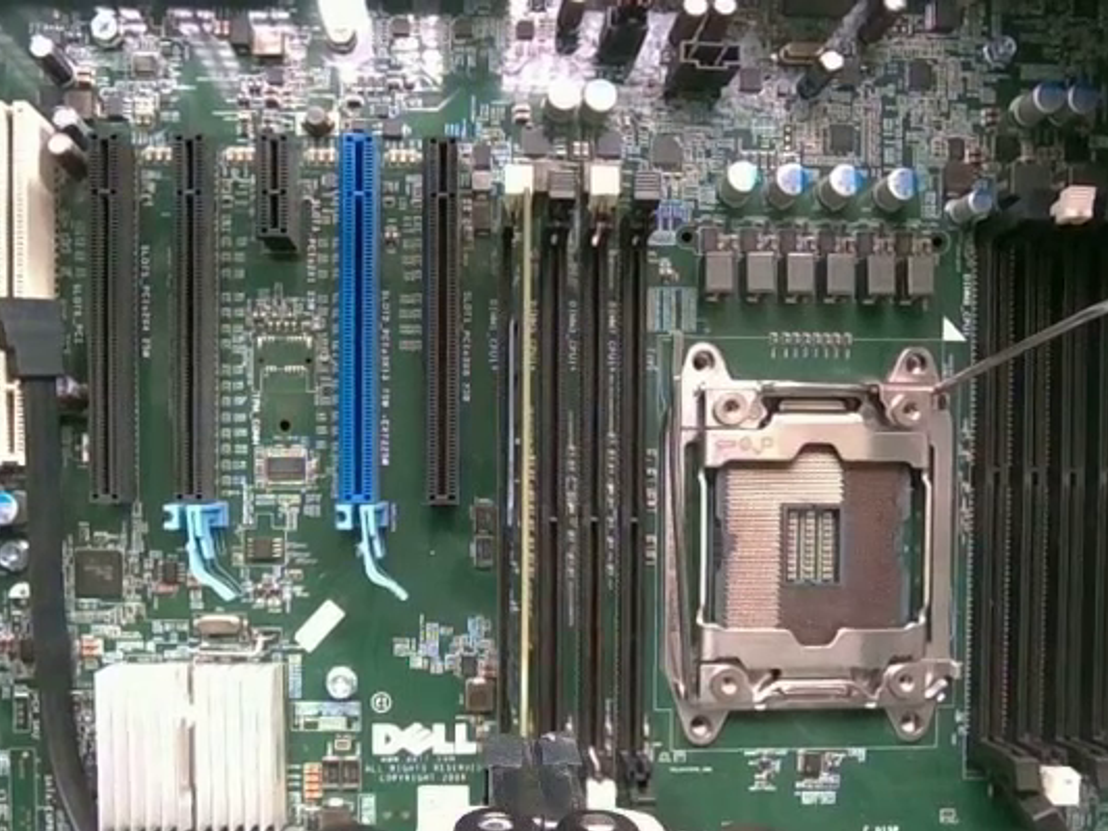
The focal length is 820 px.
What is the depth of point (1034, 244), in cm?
20.6
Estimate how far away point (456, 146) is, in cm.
19.8
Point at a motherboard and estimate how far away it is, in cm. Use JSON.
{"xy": [389, 528], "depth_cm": 20.9}
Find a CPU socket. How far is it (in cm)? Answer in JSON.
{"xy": [809, 497], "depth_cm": 21.0}
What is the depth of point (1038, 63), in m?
0.213
